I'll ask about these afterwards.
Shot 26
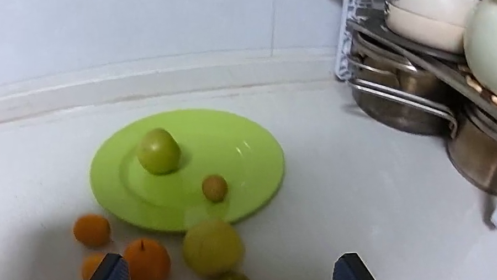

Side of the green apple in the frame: left.
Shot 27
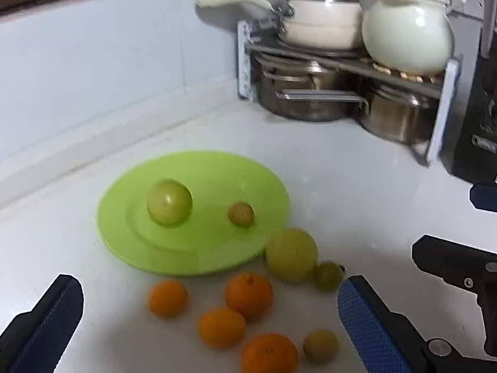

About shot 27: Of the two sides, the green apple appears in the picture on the left.
